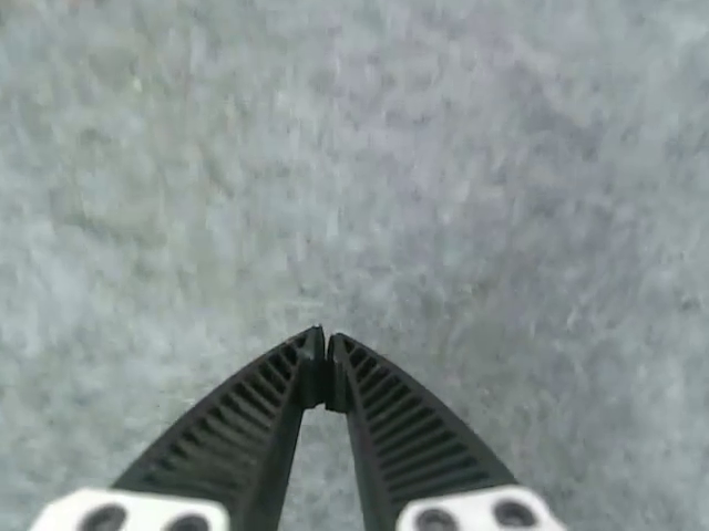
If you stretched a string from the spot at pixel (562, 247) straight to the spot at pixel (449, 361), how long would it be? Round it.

about 0.05 m

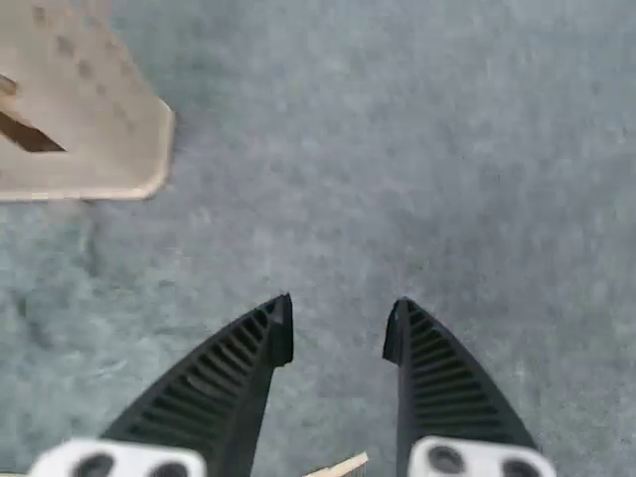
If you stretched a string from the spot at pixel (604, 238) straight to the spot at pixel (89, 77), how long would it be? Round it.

about 0.28 m

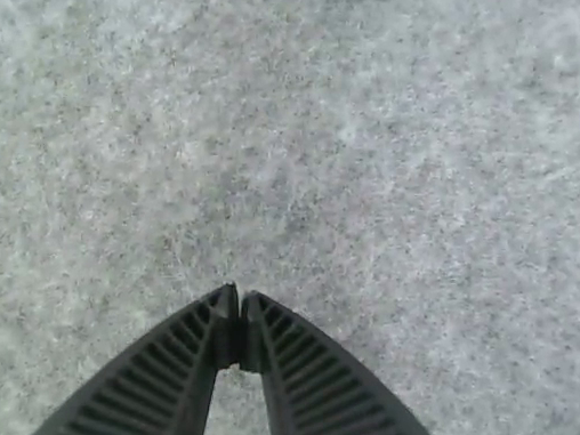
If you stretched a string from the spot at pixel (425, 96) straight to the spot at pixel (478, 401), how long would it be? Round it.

about 0.08 m

